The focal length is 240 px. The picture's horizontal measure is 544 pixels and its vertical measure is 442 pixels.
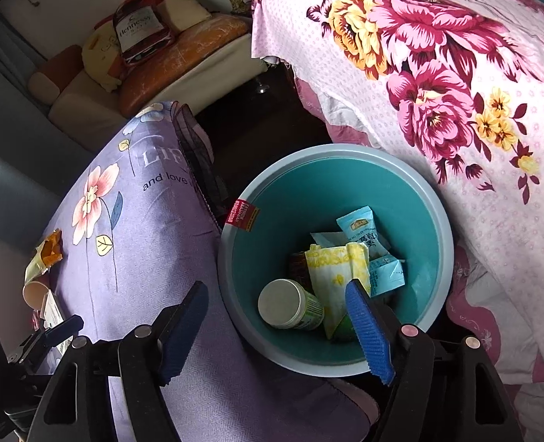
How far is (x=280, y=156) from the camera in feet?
2.917

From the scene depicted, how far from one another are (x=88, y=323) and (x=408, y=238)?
437mm

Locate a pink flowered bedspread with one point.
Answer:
(474,91)

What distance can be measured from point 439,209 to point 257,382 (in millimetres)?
228

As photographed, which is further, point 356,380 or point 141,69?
point 141,69

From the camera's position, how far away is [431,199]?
18.6 cm

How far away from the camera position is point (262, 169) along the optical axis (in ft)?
2.941

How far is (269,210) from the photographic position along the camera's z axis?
0.966ft

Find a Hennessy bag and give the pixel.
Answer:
(136, 30)

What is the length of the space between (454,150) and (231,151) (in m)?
0.912

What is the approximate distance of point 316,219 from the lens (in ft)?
1.174

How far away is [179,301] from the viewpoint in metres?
0.184

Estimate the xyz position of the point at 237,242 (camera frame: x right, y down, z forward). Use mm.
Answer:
(-38, 23, 261)

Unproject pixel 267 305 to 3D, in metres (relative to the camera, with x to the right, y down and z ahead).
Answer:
(-0.005, 0.090, 0.243)

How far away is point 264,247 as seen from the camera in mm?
310

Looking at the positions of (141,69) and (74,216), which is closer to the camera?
(74,216)

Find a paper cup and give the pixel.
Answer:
(34, 294)

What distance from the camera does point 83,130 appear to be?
700mm

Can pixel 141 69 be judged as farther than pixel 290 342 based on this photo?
Yes

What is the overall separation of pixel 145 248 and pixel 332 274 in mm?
220

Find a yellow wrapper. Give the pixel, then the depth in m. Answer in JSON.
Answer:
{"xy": [331, 273], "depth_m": 0.284}

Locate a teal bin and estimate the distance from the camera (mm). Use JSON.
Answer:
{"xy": [427, 222], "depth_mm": 200}
